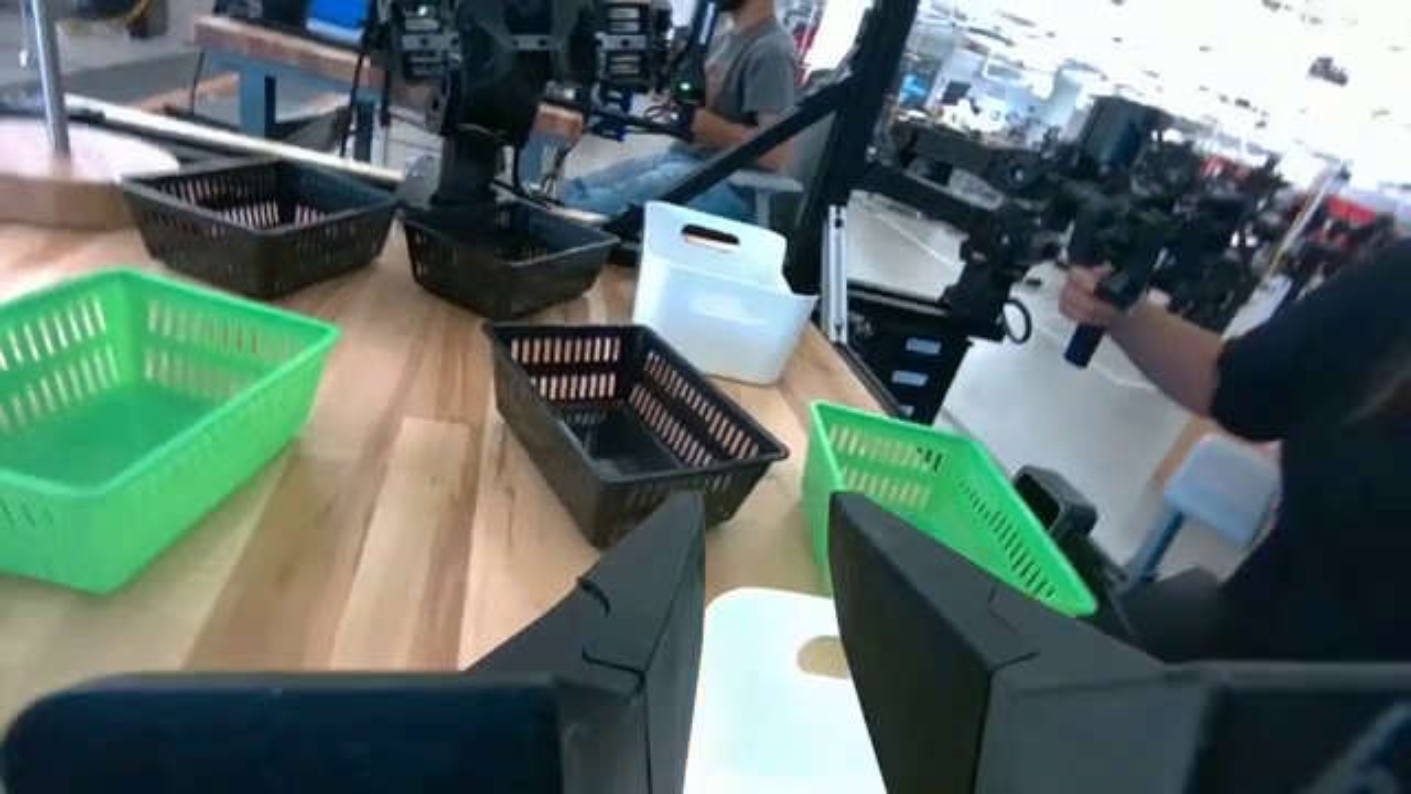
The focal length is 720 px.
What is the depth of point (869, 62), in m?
0.72
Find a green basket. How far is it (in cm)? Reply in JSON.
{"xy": [159, 373], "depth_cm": 35.0}
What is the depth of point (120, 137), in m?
0.58
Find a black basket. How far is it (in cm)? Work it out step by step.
Pixel: (633, 433)
Edge pixels: (504, 324), (717, 521)
Apparent size = sqrt((717 - 504)^2 + (521 - 324)^2) = 290 px
Physical size: about 17.3 cm
Distance from the camera = focal length * physical size / apparent size = 720 * 17.3 / 290 = 43.0 cm
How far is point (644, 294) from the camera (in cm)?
55.6
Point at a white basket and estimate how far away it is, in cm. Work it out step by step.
Pixel: (717, 305)
Edge pixels: (639, 275), (808, 320)
Apparent size = sqrt((808 - 639)^2 + (320 - 275)^2) = 175 px
Physical size: about 13.6 cm
Distance from the camera = focal length * physical size / apparent size = 720 * 13.6 / 175 = 56.0 cm
